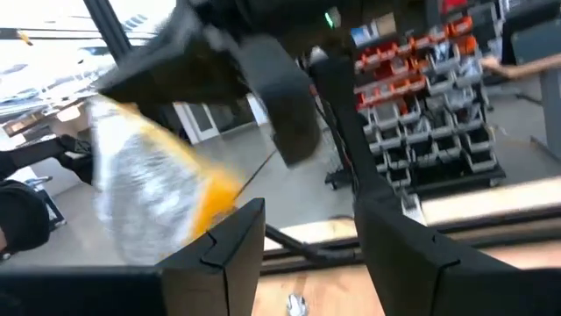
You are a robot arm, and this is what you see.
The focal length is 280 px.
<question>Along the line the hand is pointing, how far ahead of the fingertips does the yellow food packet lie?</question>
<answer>3.0cm</answer>
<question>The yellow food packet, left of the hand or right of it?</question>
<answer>left</answer>
